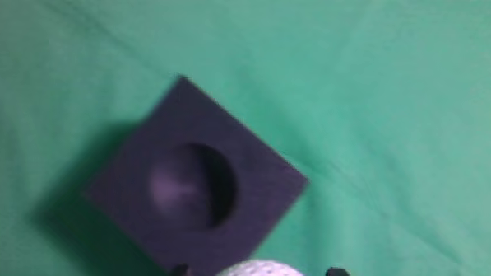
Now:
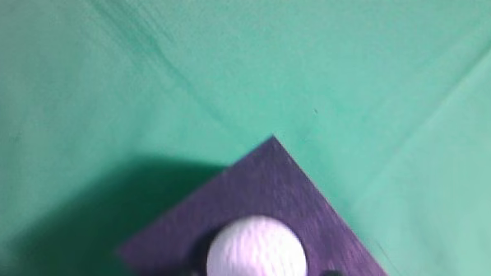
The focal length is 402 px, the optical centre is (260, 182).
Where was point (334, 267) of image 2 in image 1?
[256, 176]
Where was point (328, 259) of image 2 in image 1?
[250, 170]
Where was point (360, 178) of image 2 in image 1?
[308, 107]
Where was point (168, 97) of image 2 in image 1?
[125, 69]
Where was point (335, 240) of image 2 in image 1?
[254, 153]
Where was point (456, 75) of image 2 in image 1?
out of view
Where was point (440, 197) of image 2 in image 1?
[385, 110]
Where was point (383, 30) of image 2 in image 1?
out of view
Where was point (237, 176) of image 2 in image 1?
[162, 116]
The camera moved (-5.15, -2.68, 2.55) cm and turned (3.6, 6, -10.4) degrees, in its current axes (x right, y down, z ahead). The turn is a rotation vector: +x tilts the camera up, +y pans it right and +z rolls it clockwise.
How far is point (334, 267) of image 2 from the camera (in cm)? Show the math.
In image 1: (256, 176)
Lens distortion: small
Without the rotation = (256, 176) rotated by (-3.6, -6, 10.4) degrees = (213, 197)
Shift in x = 213 - 334 = -121 px
Pixels from centre = 213 - 260 = -47 px
Depth = (focal length * move right - pixels from centre * move ahead) / shift = (402 * (-5.15) - (-47) * 2.55) / (-121) = (-2070.3 - (-119.85)) / (-121) = -1950.45 / (-121) = 16.1 cm
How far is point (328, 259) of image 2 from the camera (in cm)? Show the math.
In image 1: (250, 170)
Lens distortion: small
Without the rotation = (250, 170) rotated by (-3.6, -6, 10.4) degrees = (208, 190)
Shift in x = 208 - 328 = -120 px
Pixels from centre = 208 - 260 = -52 px
Depth = (focal length * move right - pixels from centre * move ahead) / shift = (402 * (-5.15) - (-52) * 2.55) / (-120) = (-2070.3 - (-132.6)) / (-120) = -1937.7 / (-120) = 16.1 cm
